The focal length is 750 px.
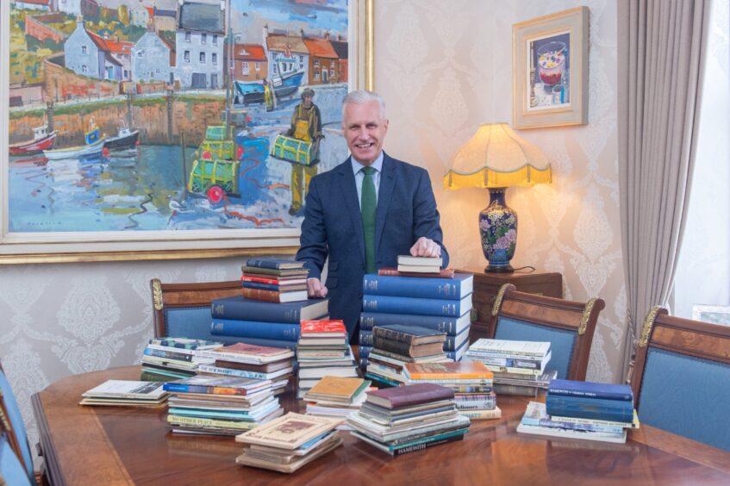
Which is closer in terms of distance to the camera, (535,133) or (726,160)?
(726,160)

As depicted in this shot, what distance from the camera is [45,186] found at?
329 cm

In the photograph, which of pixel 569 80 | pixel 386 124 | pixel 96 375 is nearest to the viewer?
pixel 96 375

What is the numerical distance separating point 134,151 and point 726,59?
275 cm

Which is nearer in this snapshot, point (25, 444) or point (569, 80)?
point (25, 444)

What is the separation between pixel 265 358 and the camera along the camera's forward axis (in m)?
1.92

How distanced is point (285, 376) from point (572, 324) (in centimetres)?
96

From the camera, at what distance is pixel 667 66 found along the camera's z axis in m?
3.33

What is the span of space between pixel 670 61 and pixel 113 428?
109 inches

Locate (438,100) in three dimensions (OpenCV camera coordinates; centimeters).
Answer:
(43, -83, 438)

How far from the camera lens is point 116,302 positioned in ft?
11.6

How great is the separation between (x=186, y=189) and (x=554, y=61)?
6.66ft

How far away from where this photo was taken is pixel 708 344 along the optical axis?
1925 millimetres

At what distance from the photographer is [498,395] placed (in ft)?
6.77

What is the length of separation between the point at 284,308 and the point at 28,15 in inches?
77.6

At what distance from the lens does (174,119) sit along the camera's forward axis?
11.7 ft

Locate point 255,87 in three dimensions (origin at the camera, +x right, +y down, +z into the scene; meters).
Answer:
(-0.55, -0.78, 3.77)

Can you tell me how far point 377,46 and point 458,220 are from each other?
1122mm

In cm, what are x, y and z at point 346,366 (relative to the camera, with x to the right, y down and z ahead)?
(-5, 33, 201)

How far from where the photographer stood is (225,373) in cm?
193

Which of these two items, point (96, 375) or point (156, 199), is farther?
point (156, 199)

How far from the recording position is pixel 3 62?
3.19 m

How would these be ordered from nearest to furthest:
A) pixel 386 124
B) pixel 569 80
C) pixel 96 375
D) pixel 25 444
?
pixel 25 444, pixel 96 375, pixel 386 124, pixel 569 80
